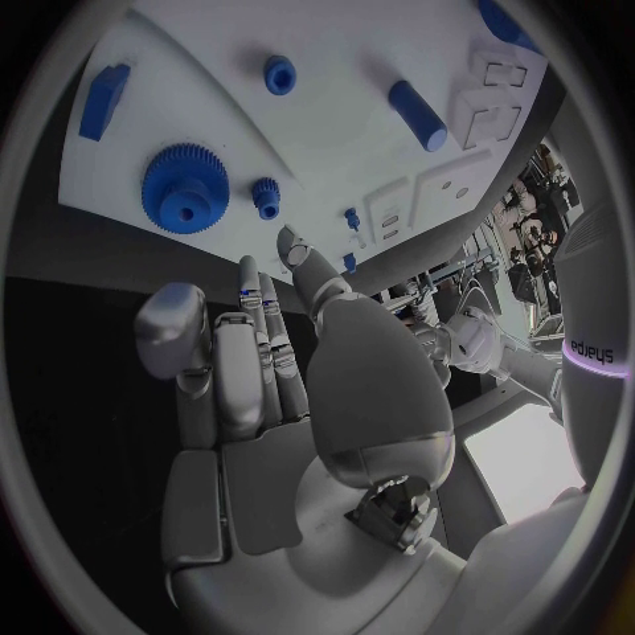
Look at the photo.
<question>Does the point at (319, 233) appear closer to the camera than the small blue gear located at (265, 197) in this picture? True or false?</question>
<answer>False.</answer>
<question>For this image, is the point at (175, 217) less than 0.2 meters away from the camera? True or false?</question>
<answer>True.</answer>
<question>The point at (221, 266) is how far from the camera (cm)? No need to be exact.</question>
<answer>The point at (221, 266) lies at roughly 21 centimeters from the camera.</answer>
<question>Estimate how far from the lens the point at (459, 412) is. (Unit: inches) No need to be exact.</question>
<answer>Along the camera's viewing axis, the point at (459, 412) is 83 inches out.</answer>
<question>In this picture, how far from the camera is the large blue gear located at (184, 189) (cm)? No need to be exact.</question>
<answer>Measured from the camera, the large blue gear located at (184, 189) is 8 centimeters away.</answer>
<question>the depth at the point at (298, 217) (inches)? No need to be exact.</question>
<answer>The estimated depth of the point at (298, 217) from the camera is 7 inches.</answer>
